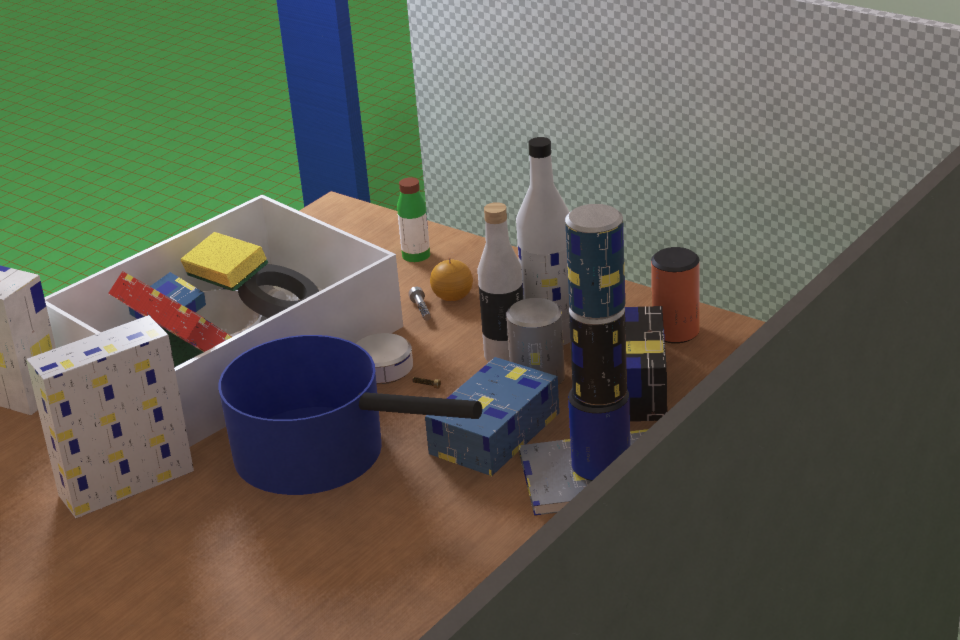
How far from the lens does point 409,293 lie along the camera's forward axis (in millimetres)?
2589

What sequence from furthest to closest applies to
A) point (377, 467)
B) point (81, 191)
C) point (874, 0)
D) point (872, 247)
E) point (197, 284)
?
1. point (874, 0)
2. point (81, 191)
3. point (197, 284)
4. point (377, 467)
5. point (872, 247)

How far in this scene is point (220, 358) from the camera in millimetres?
2303

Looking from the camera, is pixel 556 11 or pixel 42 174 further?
pixel 42 174

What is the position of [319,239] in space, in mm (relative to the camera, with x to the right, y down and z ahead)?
(-237, -119, 2592)

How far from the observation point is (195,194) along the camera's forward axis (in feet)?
16.083

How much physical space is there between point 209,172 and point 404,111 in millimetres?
642

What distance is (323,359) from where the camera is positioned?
2329mm

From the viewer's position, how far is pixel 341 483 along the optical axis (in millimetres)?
2216

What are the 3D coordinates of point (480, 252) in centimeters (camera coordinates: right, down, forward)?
(0.1, -10.4, 271.4)

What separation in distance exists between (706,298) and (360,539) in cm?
95.5

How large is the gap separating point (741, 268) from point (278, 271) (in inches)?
29.46

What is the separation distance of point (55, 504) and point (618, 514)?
0.933 m

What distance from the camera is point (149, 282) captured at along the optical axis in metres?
2.557

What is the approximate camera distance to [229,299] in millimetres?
2572

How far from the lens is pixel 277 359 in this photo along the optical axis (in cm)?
232.3

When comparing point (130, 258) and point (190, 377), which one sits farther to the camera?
point (130, 258)
